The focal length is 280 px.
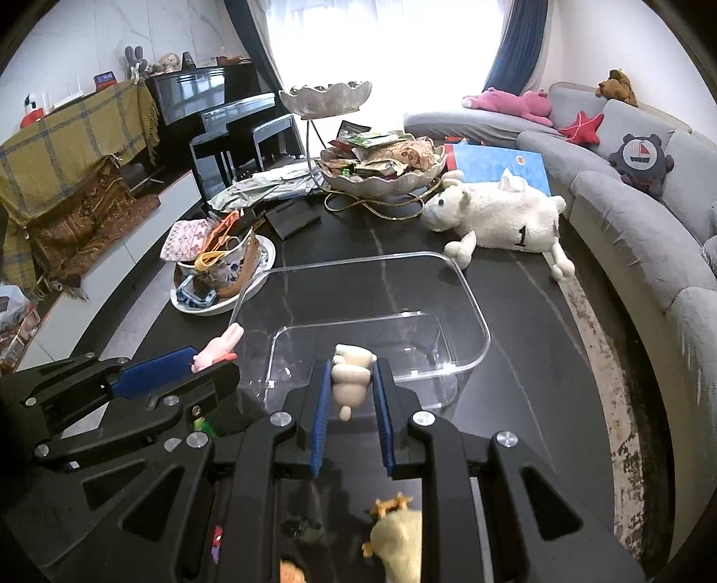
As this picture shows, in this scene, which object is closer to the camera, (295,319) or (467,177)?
(295,319)

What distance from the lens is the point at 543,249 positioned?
403 mm

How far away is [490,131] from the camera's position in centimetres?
137.4

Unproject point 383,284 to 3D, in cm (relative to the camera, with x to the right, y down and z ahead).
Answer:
(3.9, -1.0, 32.7)

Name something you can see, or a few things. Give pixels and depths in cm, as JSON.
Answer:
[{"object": "cream figurine", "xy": [350, 372], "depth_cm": 11.7}]

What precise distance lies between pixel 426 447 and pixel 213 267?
39.7cm

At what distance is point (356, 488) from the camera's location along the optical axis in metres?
0.211

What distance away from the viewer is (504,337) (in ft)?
1.020

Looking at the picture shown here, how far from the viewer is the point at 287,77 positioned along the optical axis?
1949 millimetres

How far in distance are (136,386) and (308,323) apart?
272mm

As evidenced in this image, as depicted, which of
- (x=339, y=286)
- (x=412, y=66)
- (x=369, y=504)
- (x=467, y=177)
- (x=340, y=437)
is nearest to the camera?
(x=369, y=504)

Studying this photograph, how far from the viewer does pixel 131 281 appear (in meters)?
1.054

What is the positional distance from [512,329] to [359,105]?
487 millimetres

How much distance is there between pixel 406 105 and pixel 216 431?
269.1 cm

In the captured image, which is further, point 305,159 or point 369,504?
point 305,159

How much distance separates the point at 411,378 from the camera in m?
0.193

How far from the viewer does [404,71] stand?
184.0 centimetres

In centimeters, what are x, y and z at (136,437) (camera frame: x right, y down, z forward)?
(-7.1, 4.8, 6.0)
